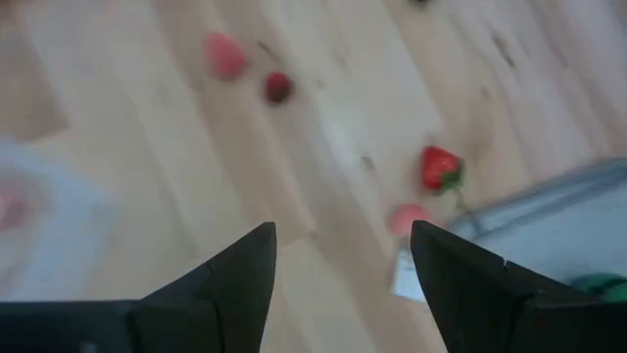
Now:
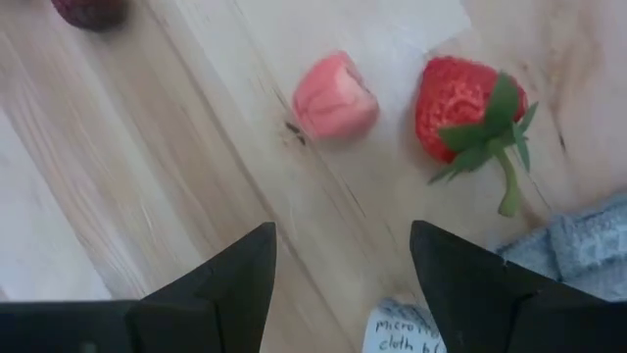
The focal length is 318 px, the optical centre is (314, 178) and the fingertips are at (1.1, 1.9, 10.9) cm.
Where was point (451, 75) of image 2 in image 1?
[438, 154]
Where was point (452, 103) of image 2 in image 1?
[441, 165]
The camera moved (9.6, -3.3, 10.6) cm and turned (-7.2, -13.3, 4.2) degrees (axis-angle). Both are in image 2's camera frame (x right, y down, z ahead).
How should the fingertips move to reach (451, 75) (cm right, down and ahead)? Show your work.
Same point in image 1: (438, 154)
Lens distortion: small
Corrected for the turn = (438, 154) rotated by (7.2, 13.3, -4.2) degrees = (533, 94)
Disparity in x = 533 − 451 = 82 px
Pixels from centre = 533 − 314 = 219 px
Depth = (focal length × move right − pixels from centre × move ahead) / disparity = (318 × 9.6 − 219 × 10.6) / 82 = (3052.8 − 2321.4) / 82 = 731.4 / 82 = 8.9 cm
Right of the camera = (x − centre x) × depth / focal length = (451 − 314) × 8.9 / 318 = 3.8 cm
Down from the camera = (y − centre y) × depth / focal length = (75 − 178) × 8.9 / 318 = -2.9 cm
From the fingertips = (right, down, depth) − fingertips = (3.8, -2.9, 8.9) − (1.1, 1.9, 10.9) = (2.7, -4.8, -2.0) cm
Would closing now pinch that exact spot? no
